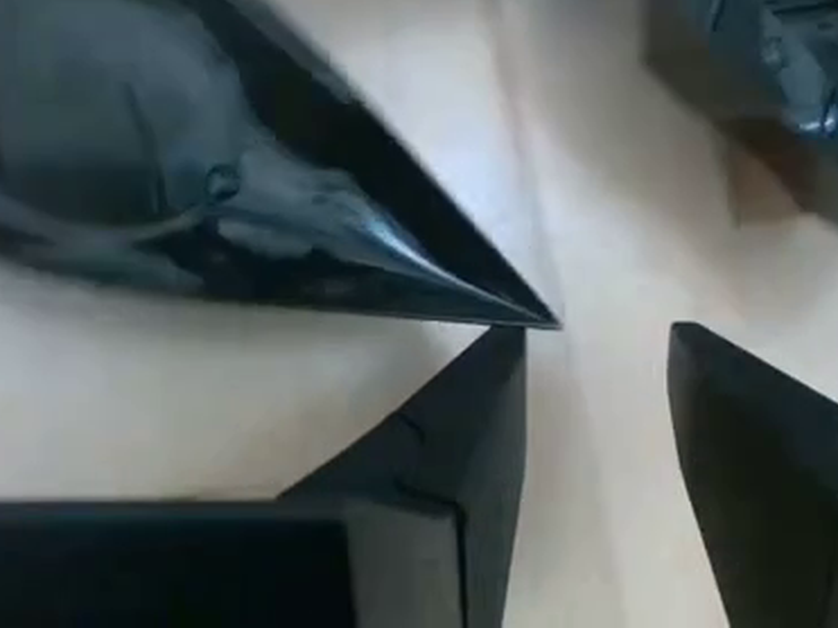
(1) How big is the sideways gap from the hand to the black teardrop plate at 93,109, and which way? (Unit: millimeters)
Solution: 67 millimeters left
